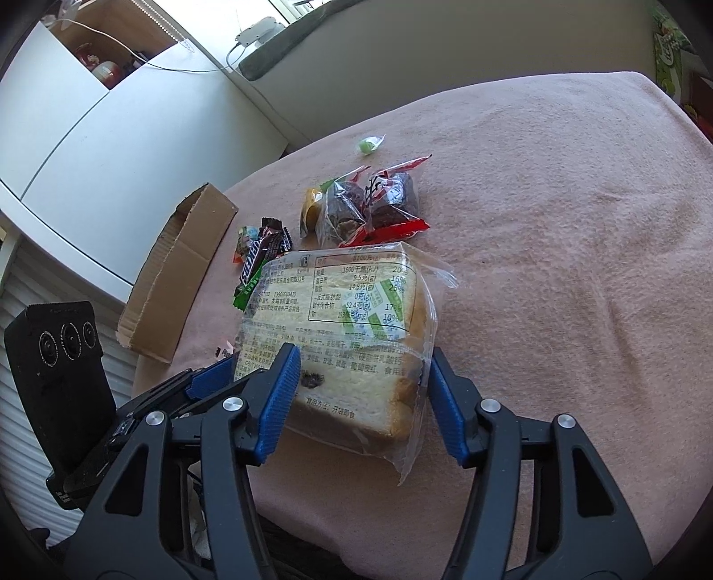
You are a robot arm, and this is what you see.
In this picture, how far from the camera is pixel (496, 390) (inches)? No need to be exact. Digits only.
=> 4
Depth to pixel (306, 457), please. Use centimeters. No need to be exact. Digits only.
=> 14
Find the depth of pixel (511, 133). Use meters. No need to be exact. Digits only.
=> 0.17
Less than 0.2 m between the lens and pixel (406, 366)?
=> yes
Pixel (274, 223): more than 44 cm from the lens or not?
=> no
